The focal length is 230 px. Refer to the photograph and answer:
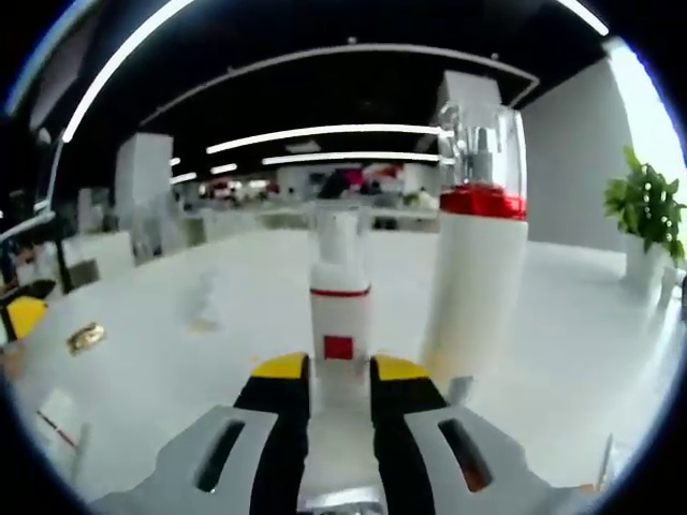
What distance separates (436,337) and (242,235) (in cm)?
88.0

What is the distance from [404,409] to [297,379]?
0.141 ft

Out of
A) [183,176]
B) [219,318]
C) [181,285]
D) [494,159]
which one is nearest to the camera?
[494,159]

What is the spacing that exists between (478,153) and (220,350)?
9.05 inches

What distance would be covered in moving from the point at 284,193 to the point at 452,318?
16.743 ft

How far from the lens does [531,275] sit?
0.34 m

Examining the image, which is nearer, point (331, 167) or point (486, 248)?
point (486, 248)

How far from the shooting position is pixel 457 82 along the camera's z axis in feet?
5.99

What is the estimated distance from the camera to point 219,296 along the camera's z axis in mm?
286

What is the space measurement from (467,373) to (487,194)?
0.08 metres

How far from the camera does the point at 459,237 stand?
8.3 centimetres

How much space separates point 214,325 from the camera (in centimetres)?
21.2

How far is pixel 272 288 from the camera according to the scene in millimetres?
323

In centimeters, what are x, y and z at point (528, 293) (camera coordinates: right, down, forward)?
(29.4, 5.8, 26.6)

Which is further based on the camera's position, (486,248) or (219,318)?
(219,318)

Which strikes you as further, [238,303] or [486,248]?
[238,303]

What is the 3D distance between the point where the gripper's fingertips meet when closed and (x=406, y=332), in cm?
9.8

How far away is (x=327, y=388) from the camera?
111 mm

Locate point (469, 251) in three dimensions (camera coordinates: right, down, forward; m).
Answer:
(0.051, -0.002, 0.080)

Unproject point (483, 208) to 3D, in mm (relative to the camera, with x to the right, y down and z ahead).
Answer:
(56, -19, 76)

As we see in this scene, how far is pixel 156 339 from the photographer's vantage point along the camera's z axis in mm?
169

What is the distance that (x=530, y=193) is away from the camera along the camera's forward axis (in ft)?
7.55

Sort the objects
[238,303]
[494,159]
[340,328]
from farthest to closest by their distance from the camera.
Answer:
[238,303] → [340,328] → [494,159]

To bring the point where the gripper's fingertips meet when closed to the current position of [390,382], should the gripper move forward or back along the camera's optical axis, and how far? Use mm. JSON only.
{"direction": "back", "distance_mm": 46}

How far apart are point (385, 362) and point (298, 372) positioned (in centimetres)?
4.0

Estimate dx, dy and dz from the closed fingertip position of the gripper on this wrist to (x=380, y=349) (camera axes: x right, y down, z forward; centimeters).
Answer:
(2.3, 2.4, 5.6)

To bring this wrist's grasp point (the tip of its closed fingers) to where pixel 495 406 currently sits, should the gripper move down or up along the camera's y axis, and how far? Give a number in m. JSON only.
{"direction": "down", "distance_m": 0.044}
